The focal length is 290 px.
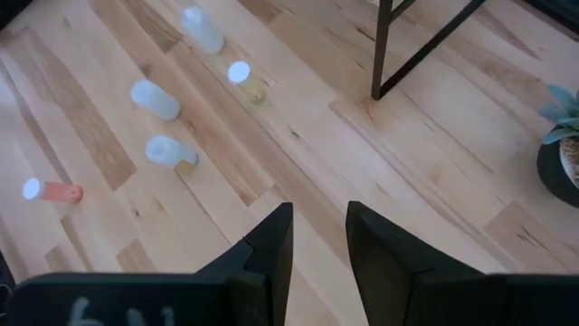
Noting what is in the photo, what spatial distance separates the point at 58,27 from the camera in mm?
495

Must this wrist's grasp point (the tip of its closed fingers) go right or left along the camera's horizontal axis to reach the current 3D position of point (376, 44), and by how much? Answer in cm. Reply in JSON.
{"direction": "right", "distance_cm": 6.0}

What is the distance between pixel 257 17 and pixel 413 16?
20.9cm

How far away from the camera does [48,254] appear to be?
1.318 feet

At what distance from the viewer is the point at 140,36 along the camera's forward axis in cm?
45.1

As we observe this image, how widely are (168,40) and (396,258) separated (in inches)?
18.76

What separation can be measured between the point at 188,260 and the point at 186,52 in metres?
0.29

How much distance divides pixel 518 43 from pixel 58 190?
59.2 centimetres

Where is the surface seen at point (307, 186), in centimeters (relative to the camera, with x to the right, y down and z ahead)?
(1.6, 2.5, 34.7)

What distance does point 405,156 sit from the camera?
33.1cm

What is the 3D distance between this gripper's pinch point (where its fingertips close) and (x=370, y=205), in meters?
0.23

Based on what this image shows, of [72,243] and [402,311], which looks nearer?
[402,311]

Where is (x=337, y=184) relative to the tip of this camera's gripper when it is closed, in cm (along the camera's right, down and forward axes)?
(4.1, 0.3, 23.1)

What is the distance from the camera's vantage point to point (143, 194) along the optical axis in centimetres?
39.1

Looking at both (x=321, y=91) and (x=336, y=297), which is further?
(x=321, y=91)

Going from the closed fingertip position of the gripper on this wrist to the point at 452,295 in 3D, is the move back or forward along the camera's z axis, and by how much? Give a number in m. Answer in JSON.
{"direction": "back", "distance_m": 0.063}

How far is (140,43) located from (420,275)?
20.23 inches

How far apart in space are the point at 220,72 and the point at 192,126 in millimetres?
84

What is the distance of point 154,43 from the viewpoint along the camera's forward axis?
0.44 m

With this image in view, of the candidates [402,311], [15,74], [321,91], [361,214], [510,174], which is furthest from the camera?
[15,74]

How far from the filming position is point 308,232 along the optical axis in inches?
13.22

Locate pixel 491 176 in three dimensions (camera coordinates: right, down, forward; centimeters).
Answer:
(21.1, 1.1, 30.9)

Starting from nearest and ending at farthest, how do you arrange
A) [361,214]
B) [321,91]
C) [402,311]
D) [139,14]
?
[402,311]
[361,214]
[321,91]
[139,14]

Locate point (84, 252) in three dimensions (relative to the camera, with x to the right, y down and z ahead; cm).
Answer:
(-28.1, 11.7, 39.0)

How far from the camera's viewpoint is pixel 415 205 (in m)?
0.32

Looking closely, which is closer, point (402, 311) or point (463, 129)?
point (402, 311)

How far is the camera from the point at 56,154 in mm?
436
